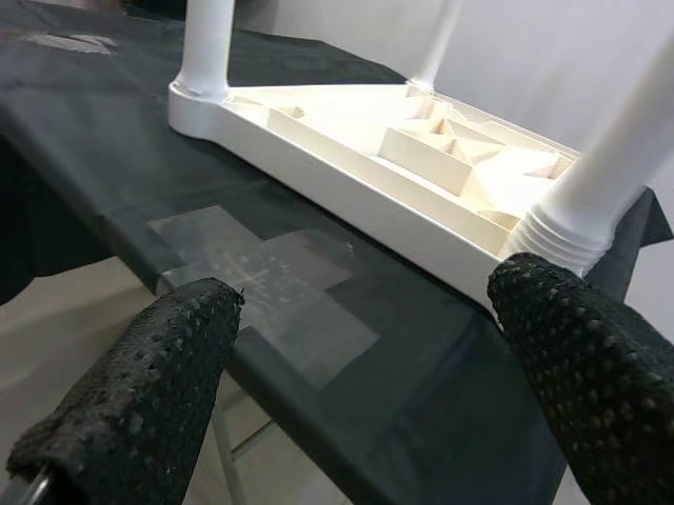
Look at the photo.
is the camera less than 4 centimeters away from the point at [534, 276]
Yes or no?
no
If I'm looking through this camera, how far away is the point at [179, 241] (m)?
0.251 meters
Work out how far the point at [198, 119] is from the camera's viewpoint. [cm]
36.2 centimeters
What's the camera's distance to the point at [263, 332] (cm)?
21.3 centimeters
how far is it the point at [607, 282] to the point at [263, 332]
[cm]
28.8 centimeters
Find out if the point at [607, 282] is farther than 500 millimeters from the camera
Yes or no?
no
